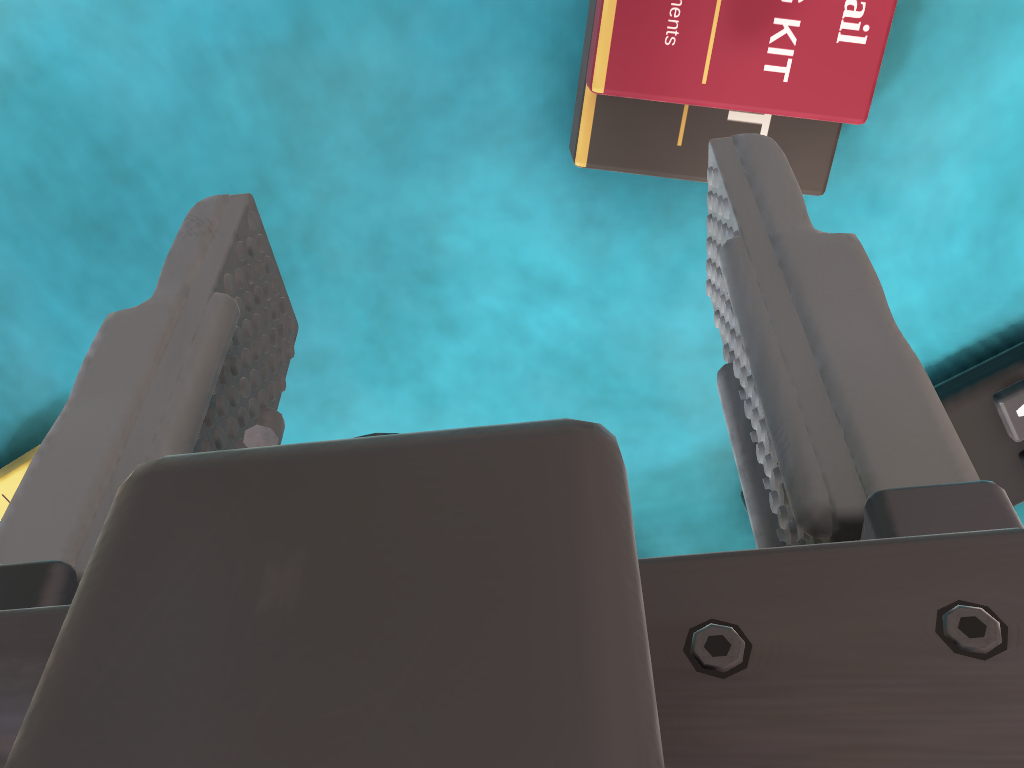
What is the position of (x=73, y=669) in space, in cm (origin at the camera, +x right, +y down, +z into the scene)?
(-2.2, 1.4, 4.8)

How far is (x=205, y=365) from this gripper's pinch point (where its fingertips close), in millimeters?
55

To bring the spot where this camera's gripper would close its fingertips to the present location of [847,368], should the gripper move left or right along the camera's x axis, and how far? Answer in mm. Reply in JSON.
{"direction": "right", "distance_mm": 40}

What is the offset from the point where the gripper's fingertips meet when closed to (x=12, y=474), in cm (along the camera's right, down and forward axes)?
(-13.2, 4.9, 10.1)

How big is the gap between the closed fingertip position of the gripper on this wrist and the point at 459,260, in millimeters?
93

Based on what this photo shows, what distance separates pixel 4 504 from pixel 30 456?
1.6 centimetres

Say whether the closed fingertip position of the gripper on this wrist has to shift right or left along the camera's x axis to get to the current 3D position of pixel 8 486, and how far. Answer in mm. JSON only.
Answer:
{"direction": "left", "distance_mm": 134}

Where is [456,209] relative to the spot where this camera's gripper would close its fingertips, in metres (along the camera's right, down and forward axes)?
(-0.010, -0.021, 0.087)

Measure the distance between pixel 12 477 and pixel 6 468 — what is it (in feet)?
0.033

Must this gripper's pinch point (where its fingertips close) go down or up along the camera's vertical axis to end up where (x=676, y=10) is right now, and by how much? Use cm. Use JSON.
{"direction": "up", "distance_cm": 5.2}

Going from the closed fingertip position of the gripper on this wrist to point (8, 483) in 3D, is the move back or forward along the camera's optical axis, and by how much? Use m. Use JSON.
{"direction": "forward", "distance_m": 0.102}

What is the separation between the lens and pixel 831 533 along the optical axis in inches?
3.57

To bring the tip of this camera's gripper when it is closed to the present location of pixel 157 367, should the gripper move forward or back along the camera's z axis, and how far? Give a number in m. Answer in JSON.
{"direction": "back", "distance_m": 0.038}

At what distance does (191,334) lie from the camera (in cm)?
12.3

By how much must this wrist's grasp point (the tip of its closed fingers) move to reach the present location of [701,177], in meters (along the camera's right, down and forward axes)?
(0.048, -0.024, 0.063)

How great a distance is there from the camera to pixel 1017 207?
9.55 inches

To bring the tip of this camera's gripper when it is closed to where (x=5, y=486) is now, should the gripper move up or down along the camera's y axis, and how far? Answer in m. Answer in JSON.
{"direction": "down", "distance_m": 0.052}

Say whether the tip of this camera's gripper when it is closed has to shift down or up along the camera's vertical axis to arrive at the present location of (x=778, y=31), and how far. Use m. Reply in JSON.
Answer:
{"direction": "up", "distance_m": 0.048}

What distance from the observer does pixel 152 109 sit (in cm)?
23.3
